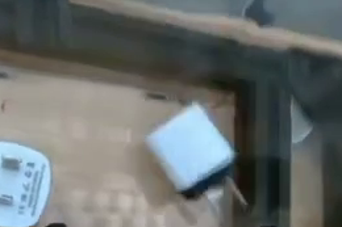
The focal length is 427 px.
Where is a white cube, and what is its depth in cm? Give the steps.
Location: (192, 148)
Edge pixels: (169, 120), (217, 185)
Span in pixels = sqrt((217 - 169)**2 + (185 - 120)**2) = 81 px
True span ~ 3.9 cm
Distance from the camera = focal length * true span / span in pixels = 427 * 3.9 / 81 = 20.6 cm
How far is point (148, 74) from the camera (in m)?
0.209
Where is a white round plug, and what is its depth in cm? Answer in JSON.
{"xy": [3, 185], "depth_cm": 14.5}
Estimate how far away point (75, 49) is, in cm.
19.6
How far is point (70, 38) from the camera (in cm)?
19.6
